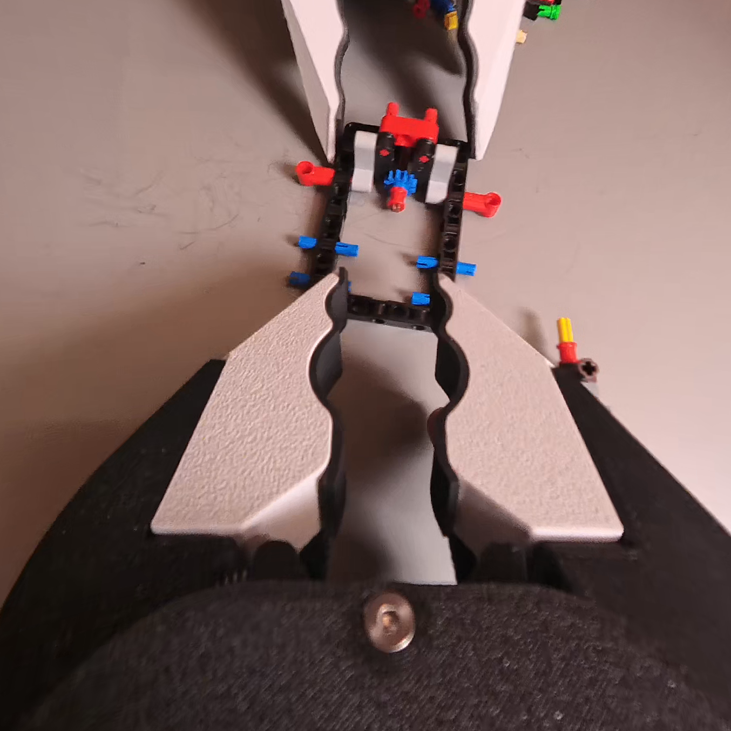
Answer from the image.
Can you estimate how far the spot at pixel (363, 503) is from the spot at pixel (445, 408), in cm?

7.9 centimetres.

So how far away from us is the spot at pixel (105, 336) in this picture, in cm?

17.0 centimetres.

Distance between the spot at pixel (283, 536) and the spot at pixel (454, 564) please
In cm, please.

9.9 centimetres.

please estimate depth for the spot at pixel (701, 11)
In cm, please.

21.7 centimetres.

